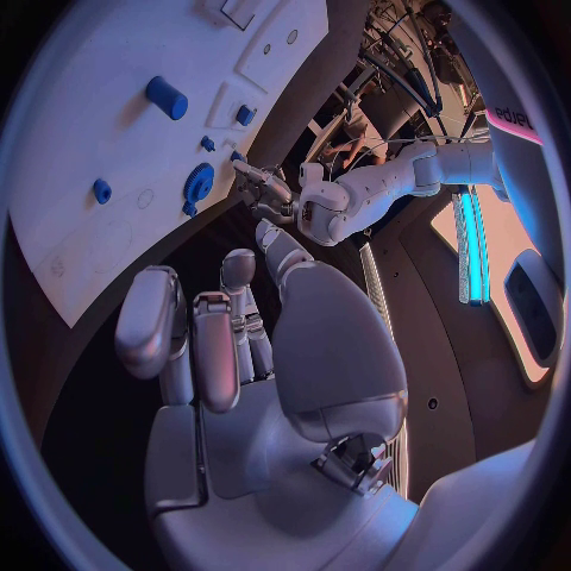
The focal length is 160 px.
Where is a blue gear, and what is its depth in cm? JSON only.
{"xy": [199, 183], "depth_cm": 21.4}
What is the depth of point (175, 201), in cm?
20.7
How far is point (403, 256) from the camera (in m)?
1.751
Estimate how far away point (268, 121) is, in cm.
28.5
